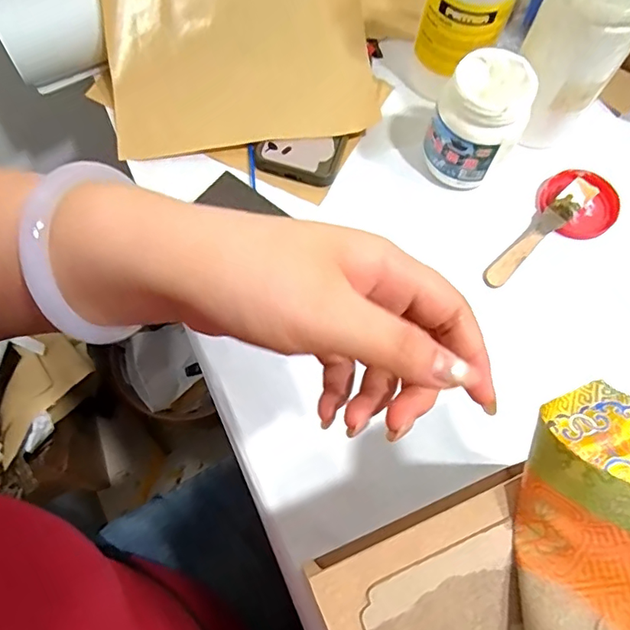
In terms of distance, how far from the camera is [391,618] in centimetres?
21.5

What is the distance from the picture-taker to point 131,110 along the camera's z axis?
492 mm

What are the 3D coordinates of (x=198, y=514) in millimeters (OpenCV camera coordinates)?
(-126, 216, 517)

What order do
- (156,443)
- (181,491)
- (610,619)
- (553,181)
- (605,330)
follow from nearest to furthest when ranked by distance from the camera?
(610,619) → (605,330) → (553,181) → (181,491) → (156,443)

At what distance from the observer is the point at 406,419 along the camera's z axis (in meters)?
0.219

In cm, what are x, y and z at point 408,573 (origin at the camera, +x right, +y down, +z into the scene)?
(4.4, 12.2, 22.3)

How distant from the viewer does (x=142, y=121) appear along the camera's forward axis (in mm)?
486

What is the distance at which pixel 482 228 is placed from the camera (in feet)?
1.585

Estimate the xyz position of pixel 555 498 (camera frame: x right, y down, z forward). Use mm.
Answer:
(109, 85, 222)

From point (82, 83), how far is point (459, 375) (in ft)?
1.682

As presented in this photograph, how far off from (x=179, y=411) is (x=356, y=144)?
56.1 centimetres

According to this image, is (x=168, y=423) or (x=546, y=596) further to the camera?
(x=168, y=423)

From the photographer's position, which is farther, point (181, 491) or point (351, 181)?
point (181, 491)

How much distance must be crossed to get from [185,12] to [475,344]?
46.0cm

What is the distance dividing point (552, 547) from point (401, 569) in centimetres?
7.0

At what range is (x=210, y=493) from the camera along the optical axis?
0.534 m

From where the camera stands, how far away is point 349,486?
37.4 centimetres

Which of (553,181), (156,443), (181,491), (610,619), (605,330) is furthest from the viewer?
(156,443)

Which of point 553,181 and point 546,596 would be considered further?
point 553,181

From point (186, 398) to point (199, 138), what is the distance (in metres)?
0.497

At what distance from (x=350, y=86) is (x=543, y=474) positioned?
434mm

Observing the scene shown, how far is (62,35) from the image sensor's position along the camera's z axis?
50.8 centimetres

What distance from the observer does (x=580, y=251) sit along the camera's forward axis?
476 mm
